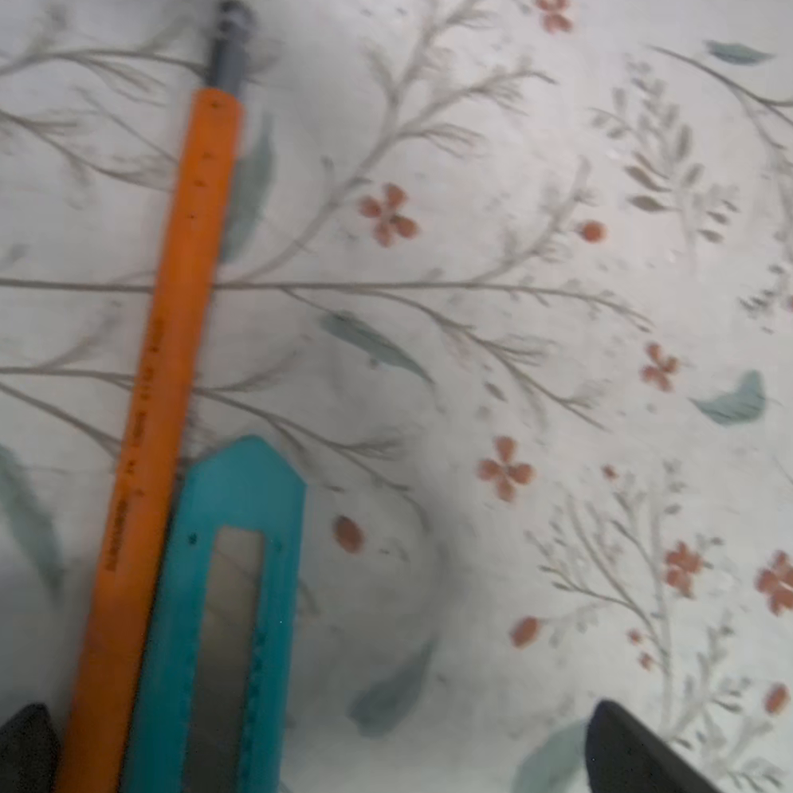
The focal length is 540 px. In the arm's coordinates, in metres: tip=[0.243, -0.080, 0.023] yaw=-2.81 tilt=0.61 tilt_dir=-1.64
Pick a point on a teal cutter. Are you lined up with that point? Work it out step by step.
Teal cutter: at (224, 654)
Where the gripper would land if lowered vertically: (293, 702)
Error right in the picture: about -0.014 m
Error up in the picture: about 0.010 m
Picture right, in the arm's axes = (cos(yaw), sin(yaw)) = (cos(-2.81), sin(-2.81)) = (-0.946, -0.326)
Picture up, in the arm's axes = (-sin(yaw), cos(yaw)) = (0.326, -0.946)
Move = error right * picture right + error up * picture up = -0.014 * (-0.946, -0.326) + 0.010 * (0.326, -0.946) = (0.017, -0.005) m
Goal = tip + move = (0.243, -0.080) + (0.017, -0.005) = (0.260, -0.085) m
Length of the move = sqrt(0.017^2 + (-0.005)^2) = 0.018 m
Lined up (within 0.02 m)? 0.018 < 0.02, so yes
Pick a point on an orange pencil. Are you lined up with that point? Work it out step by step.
Orange pencil: at (184, 323)
Where the gripper would land if lowered vertically: (293, 702)
Error right in the picture: about -0.023 m
Error up in the picture: about 0.070 m
Picture right, in the arm's axes = (cos(yaw), sin(yaw)) = (cos(-2.81), sin(-2.81)) = (-0.946, -0.326)
Picture up, in the arm's axes = (-sin(yaw), cos(yaw)) = (0.326, -0.946)
Move = error right * picture right + error up * picture up = -0.023 * (-0.946, -0.326) + 0.070 * (0.326, -0.946) = (0.045, -0.059) m
Goal = tip + move = (0.243, -0.080) + (0.045, -0.059) = (0.288, -0.139) m
Length of the move = sqrt(0.045^2 + (-0.059)^2) = 0.074 m
Lined up (within 0.02 m)? 0.074 >= 0.02, so no
